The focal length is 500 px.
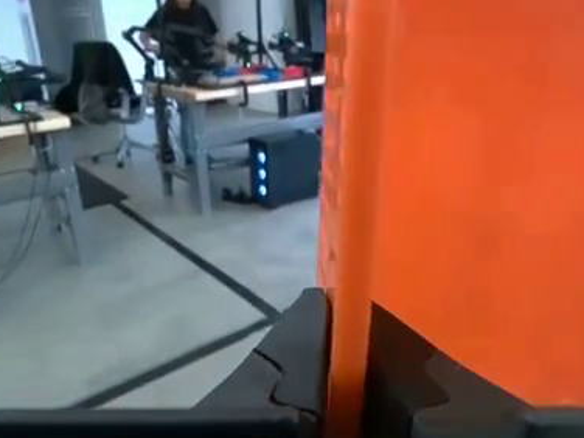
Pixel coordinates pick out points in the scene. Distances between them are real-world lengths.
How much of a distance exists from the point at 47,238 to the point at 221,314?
144.0 cm

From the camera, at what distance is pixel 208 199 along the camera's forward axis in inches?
136.86

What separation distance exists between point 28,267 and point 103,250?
414mm

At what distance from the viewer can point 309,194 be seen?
3728mm

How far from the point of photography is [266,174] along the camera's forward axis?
3.463m

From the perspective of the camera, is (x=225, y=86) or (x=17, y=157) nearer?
(x=17, y=157)

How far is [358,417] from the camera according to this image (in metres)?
0.078

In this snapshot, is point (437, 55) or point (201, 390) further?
point (201, 390)

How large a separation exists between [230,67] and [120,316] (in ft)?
6.649

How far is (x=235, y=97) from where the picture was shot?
3.192 m

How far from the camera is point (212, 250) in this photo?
2987 mm

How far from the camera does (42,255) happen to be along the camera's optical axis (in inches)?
114.99

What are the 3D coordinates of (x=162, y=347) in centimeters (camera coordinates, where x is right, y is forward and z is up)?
(-55.4, 212.4, -54.6)

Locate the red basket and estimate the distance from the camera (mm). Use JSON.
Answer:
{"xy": [347, 345], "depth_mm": 77}

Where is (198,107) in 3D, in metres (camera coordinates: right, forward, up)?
(-0.608, 3.231, 0.714)

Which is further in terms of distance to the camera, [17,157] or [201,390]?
[17,157]

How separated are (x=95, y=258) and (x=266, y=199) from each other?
122.5cm

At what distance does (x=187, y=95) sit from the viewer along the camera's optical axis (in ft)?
10.412
